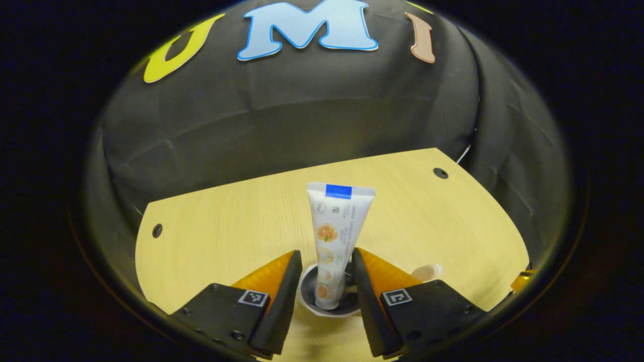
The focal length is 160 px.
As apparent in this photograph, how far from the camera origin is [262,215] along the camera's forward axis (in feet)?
1.008

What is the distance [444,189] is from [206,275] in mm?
596

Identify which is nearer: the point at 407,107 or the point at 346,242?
the point at 346,242

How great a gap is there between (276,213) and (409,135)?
1.756 feet

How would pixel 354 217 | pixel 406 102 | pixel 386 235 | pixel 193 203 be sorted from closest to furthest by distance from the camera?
pixel 354 217 < pixel 386 235 < pixel 193 203 < pixel 406 102

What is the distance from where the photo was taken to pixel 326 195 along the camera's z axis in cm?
9.2

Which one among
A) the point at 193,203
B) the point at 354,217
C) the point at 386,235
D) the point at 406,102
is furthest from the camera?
the point at 406,102

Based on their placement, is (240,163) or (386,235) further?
(240,163)

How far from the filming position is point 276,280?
0.296 ft

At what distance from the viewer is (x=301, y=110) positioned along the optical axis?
37.4 cm

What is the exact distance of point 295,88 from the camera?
0.329m

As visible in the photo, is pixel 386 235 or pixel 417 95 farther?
pixel 417 95

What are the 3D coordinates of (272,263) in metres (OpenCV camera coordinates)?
(-0.042, 0.073, 0.115)

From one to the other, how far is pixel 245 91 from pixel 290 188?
0.990ft

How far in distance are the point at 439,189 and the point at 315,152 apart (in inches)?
14.79

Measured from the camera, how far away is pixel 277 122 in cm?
37.9

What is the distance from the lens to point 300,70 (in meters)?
0.297

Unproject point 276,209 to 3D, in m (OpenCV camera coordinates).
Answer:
(-0.096, 0.056, 0.321)

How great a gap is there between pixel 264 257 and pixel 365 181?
0.953ft

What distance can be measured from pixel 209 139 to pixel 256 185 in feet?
0.676

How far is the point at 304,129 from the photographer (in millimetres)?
412

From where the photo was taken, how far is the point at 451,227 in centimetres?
25.9

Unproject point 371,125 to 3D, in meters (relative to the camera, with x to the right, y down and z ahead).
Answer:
(0.153, -0.214, 0.456)
